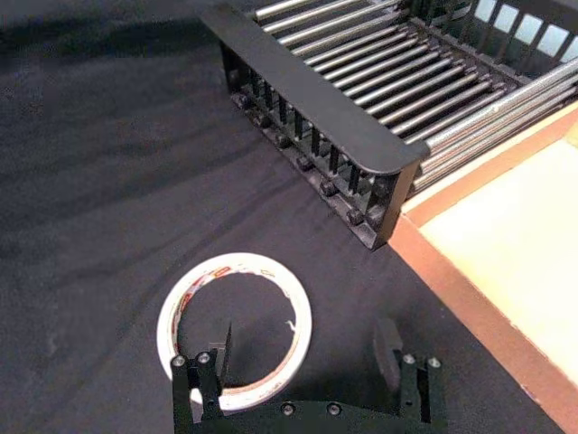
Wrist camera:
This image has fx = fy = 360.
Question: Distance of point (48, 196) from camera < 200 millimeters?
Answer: no

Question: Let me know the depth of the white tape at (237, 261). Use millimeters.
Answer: 240 millimeters

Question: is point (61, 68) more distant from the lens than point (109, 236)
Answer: yes

